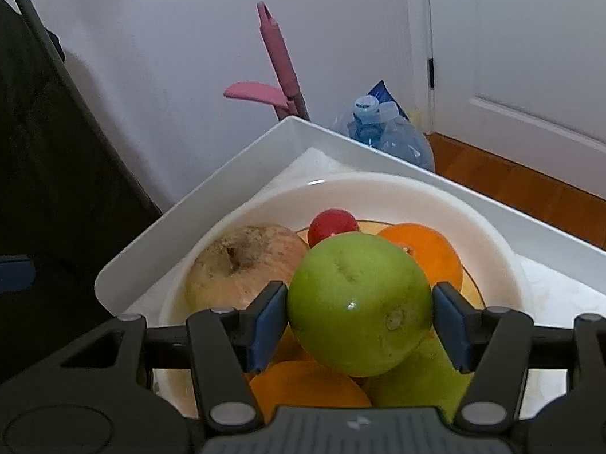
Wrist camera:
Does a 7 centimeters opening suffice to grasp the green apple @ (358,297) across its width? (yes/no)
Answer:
yes
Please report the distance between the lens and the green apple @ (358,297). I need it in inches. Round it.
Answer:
around 5 inches
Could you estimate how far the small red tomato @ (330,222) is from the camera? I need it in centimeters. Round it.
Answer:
around 25 centimeters
